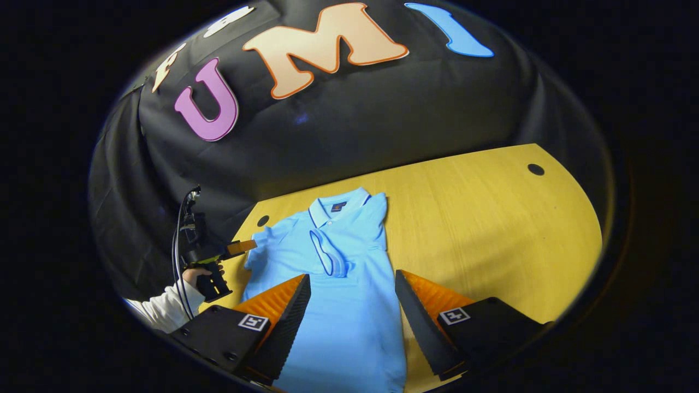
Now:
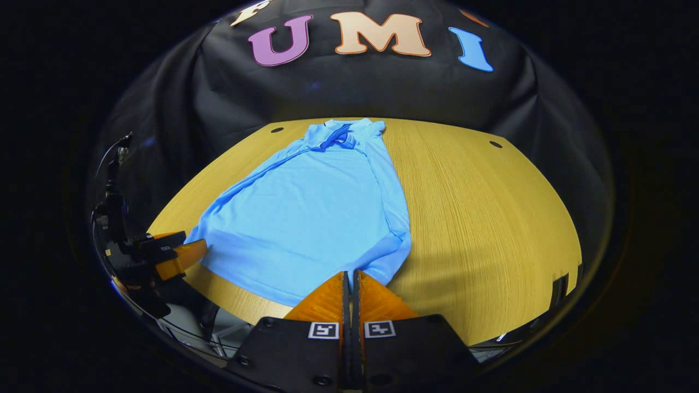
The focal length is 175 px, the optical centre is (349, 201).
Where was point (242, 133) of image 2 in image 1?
[235, 218]
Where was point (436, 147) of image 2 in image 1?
[473, 234]
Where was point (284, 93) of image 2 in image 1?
[252, 170]
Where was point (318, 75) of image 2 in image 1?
[275, 137]
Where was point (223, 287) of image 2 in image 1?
out of view
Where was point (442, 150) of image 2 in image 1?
[483, 242]
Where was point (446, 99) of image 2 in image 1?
[460, 115]
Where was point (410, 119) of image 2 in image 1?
[421, 159]
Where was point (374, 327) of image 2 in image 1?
on the gripper
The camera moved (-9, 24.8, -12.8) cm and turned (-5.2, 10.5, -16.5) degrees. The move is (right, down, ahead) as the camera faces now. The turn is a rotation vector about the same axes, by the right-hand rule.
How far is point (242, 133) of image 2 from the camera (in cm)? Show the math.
Match in image 1: (235, 218)
Lens distortion: too large to triangulate
Depth ≈ 68.2 cm
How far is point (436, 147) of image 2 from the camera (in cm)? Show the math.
Match in image 1: (473, 234)
Lens distortion: too large to triangulate
Depth ≈ 39.7 cm
